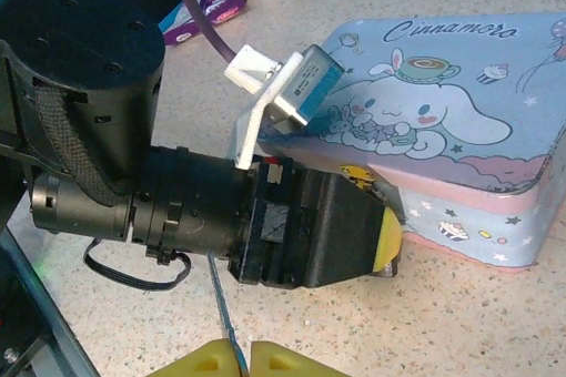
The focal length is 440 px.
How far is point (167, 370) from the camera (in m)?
0.077
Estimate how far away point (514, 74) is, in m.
0.226
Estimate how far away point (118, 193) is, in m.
0.198
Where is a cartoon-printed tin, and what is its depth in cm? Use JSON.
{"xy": [464, 112], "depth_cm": 22.7}
